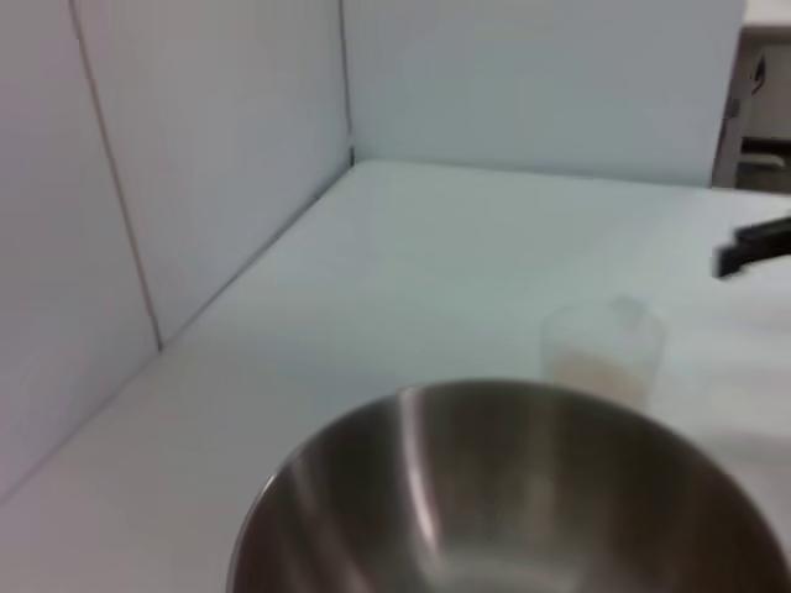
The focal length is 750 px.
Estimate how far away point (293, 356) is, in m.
0.560
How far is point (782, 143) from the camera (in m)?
1.538
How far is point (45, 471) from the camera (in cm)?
47.7
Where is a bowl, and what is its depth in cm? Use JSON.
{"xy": [473, 487], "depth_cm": 40.2}
